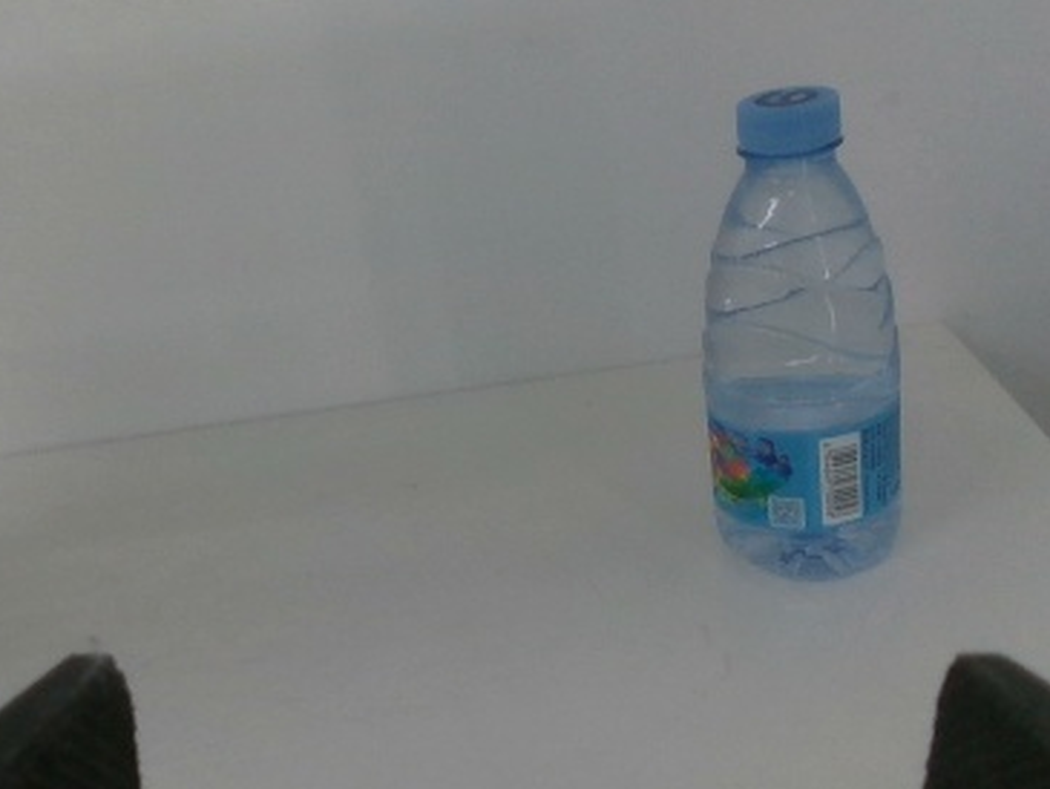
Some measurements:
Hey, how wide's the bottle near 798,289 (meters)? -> about 0.061 m
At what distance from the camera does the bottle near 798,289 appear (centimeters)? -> about 40.7 cm
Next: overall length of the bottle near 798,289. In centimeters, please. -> about 16.4 cm
